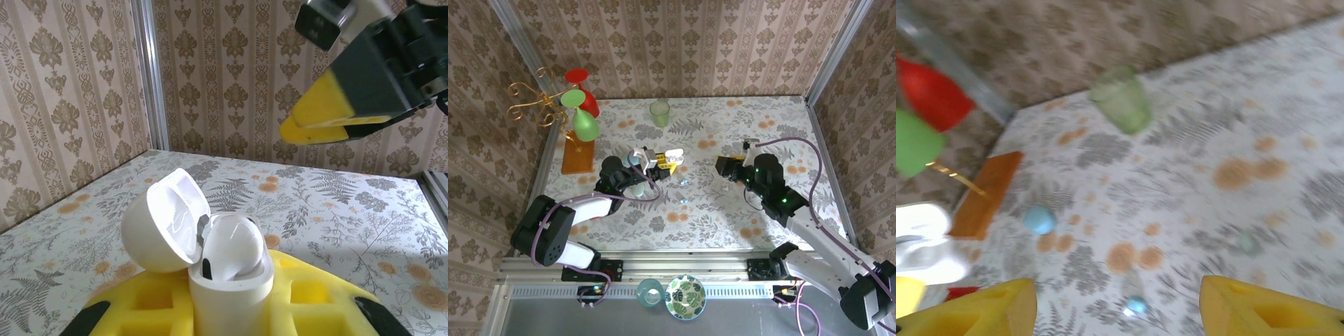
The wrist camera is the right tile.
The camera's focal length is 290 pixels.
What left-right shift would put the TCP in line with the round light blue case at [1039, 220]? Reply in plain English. 11.8 cm to the left, roughly.
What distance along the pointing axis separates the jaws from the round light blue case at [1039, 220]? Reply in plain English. 32.4 cm from the fingertips.
